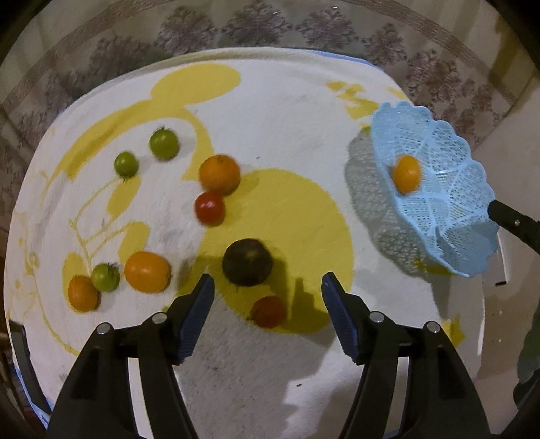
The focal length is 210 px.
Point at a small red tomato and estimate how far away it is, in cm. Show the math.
Location: (269, 311)
Endpoints: (249, 312), (286, 312)
Apparent size = 286 - 249 = 37 px
True size ≈ 2.8 cm
Distance from the camera = focal length × true size / apparent size = 210 × 2.8 / 37 = 15.9 cm
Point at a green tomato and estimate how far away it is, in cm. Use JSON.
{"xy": [105, 277], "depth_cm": 14.5}
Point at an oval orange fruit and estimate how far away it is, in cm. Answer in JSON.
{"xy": [147, 271], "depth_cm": 14.5}
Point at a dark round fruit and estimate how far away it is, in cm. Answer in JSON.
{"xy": [247, 261], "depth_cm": 15.5}
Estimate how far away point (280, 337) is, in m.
0.156
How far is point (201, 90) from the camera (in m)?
0.251
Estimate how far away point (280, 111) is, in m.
0.235
